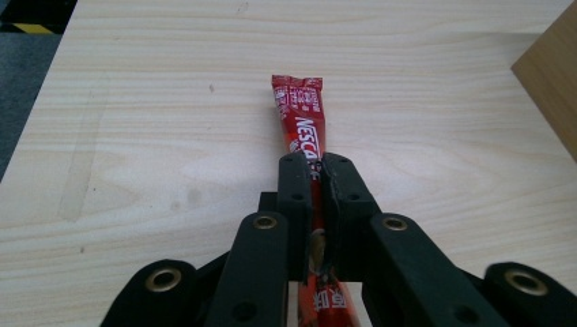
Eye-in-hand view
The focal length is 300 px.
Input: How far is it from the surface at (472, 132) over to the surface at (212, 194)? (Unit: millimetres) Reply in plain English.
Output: ~150 mm
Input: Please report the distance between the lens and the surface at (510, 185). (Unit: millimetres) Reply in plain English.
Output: 153 mm from the camera.
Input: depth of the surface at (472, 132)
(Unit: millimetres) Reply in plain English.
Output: 170 mm, roughly.
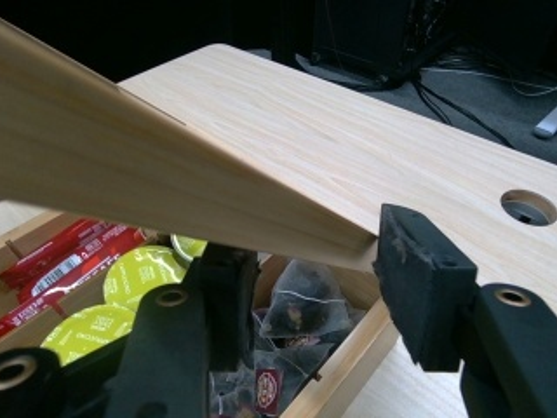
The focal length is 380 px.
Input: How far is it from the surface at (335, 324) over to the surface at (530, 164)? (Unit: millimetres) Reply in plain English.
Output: ~320 mm
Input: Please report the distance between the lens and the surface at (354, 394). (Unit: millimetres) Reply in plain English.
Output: 232 mm from the camera.
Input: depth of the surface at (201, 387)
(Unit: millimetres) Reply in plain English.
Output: 50 mm, roughly.
